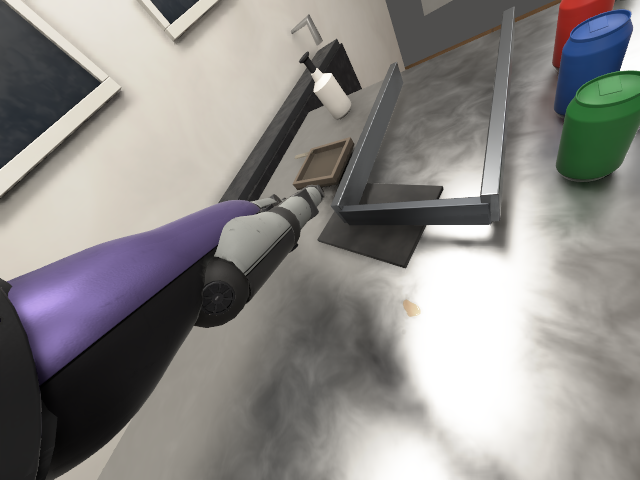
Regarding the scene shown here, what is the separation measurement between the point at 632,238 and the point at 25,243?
1.048 m

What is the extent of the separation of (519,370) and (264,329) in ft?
1.257

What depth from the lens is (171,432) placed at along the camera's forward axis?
1.461ft

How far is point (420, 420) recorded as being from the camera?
0.843 ft

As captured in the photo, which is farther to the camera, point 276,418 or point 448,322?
point 276,418

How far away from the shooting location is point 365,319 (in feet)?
1.156

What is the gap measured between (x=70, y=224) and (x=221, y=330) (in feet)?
1.583

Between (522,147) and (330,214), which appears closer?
(522,147)

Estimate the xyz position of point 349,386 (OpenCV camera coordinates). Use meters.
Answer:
(0.040, 0.200, 0.315)

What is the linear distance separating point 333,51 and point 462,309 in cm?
136.4

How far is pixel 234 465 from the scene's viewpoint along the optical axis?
0.345 m

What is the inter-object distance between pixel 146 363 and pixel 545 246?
0.387m

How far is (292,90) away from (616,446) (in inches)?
53.20

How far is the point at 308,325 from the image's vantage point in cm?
40.3

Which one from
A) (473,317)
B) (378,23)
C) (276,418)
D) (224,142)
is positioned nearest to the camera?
(473,317)

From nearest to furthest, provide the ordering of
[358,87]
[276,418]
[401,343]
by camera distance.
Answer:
[401,343] < [276,418] < [358,87]

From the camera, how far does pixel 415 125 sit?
0.528m

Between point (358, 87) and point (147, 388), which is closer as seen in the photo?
point (147, 388)

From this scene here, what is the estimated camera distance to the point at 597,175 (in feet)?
0.895

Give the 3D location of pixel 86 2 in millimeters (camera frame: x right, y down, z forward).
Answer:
(-600, -611, 594)

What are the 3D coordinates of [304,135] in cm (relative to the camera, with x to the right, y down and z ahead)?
(-5.6, -38.0, 84.0)

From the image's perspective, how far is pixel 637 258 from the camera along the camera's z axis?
231 millimetres

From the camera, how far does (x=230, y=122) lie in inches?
35.49
